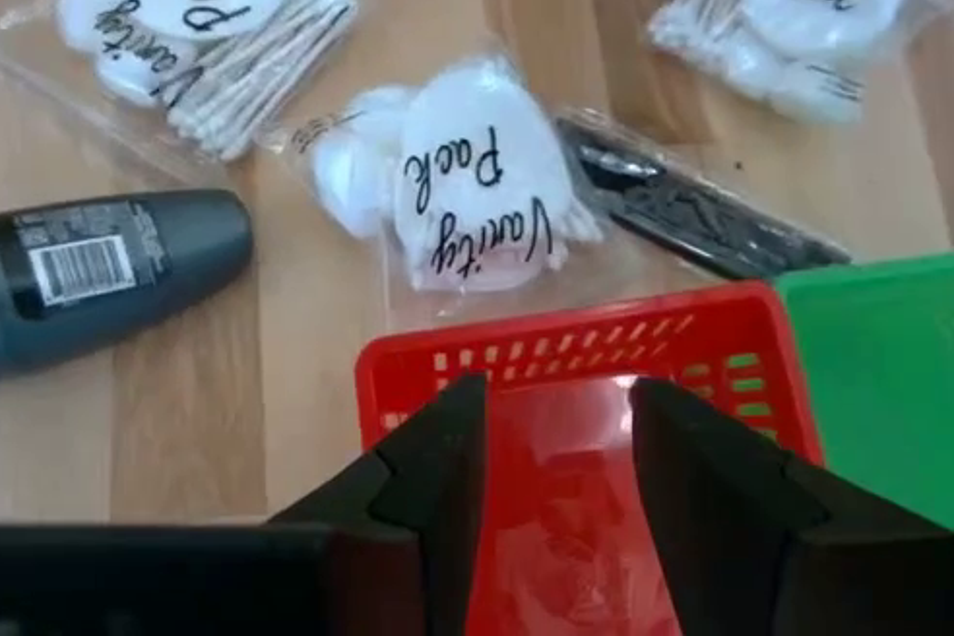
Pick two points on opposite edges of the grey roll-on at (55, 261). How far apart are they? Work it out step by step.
True size ≈ 4.3 cm
Opposite edges: (45, 207), (74, 356)
Size in pixels = √((74 − 45)² + (356 − 207)²) = 152 px
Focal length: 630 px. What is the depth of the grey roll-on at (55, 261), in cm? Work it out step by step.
Depth = focal length × true size ÷ size in pixels = 630 × 4.3 ÷ 152 = 17.8 cm
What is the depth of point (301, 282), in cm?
21.2
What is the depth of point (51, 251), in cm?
17.2
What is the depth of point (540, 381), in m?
0.210
